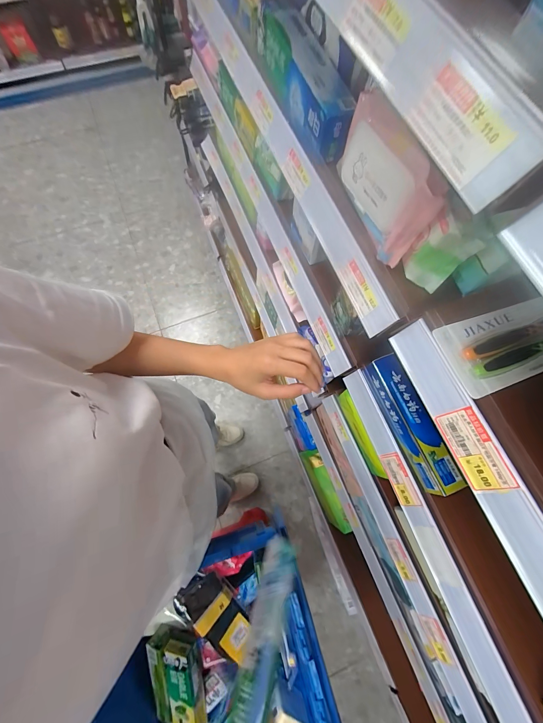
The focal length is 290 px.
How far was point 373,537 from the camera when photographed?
30.00 inches

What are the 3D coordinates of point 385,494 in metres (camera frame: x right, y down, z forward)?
(0.216, 0.253, 0.545)

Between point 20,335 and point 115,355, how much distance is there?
16.0cm

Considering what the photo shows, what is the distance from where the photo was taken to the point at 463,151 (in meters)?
0.162

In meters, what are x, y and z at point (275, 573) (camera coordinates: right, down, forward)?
(0.005, 0.290, 0.391)

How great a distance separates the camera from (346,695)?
1.096 metres

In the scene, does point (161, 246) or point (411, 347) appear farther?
point (161, 246)

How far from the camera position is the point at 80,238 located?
196.6 cm

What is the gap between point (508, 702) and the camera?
0.377 metres

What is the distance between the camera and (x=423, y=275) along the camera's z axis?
29.6cm

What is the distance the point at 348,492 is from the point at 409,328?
2.287 feet

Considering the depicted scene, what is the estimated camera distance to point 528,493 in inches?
8.68

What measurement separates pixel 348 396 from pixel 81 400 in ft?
1.336

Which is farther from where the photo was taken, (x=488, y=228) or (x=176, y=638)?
(x=176, y=638)

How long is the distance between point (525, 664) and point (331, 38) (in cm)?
76.6

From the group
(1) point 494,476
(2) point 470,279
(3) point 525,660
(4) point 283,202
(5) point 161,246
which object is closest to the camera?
(1) point 494,476

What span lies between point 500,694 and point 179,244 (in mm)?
2069

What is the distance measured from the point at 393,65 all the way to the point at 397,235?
124 millimetres

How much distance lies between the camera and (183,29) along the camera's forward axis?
132.3 cm

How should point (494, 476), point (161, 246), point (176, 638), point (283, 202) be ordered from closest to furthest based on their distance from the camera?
point (494, 476) → point (283, 202) → point (176, 638) → point (161, 246)

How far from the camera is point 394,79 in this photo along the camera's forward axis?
0.188m

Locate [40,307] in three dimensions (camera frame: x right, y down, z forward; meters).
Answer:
(-0.194, -0.046, 0.241)

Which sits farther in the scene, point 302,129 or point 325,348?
point 325,348
